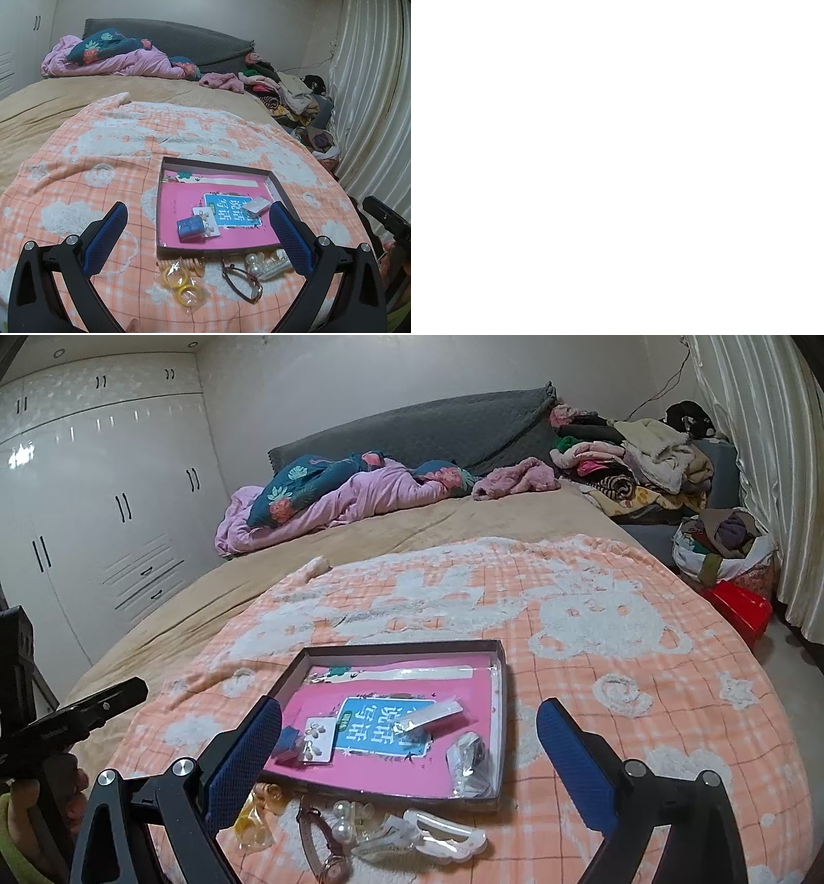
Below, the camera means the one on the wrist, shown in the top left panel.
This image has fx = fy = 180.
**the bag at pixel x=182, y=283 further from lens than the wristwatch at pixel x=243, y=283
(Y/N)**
N

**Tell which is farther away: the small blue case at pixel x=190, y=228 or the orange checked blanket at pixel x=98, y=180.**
the orange checked blanket

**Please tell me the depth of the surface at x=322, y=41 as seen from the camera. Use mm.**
about 1489 mm

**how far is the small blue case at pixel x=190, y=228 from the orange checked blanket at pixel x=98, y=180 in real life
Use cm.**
about 22.7 cm

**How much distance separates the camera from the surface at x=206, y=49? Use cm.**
about 171.5 cm

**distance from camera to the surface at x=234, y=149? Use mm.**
about 600 mm

